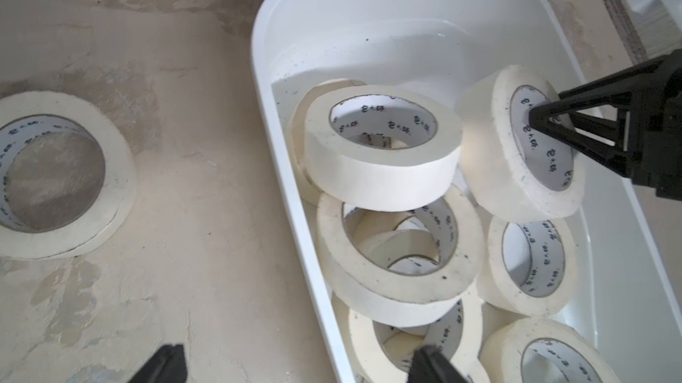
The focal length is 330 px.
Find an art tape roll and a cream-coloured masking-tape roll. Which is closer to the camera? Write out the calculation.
Art tape roll: at (30, 114), depth: about 23.8 cm
Cream-coloured masking-tape roll: at (381, 178), depth: about 21.4 cm
Compare the depths: 21.4 < 23.8
Answer: cream-coloured masking-tape roll
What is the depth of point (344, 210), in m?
0.25
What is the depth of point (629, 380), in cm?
32.3
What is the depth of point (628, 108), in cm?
23.6
